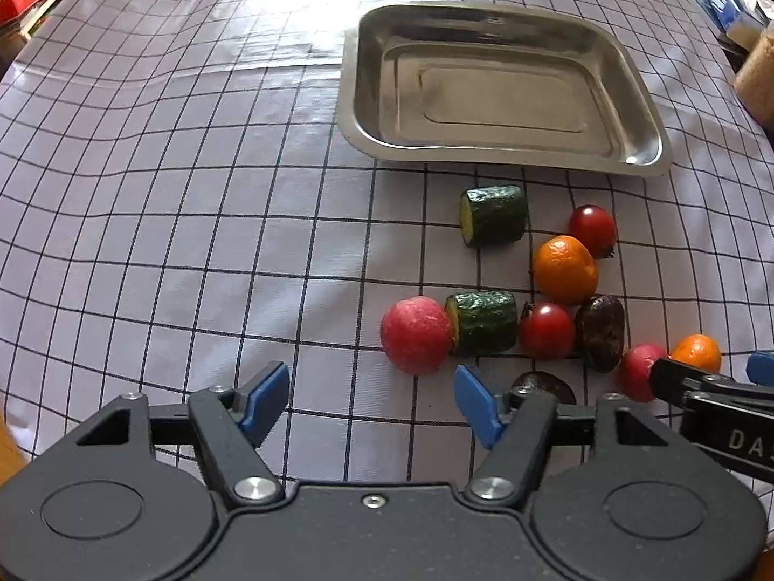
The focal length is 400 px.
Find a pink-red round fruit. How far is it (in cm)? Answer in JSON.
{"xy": [415, 327], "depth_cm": 19.9}
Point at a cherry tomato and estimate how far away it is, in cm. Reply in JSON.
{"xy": [592, 224], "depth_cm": 22.4}
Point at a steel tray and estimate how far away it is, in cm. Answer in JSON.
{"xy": [439, 81], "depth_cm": 30.4}
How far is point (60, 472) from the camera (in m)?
0.052
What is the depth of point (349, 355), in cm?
23.3
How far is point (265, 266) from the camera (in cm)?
25.3
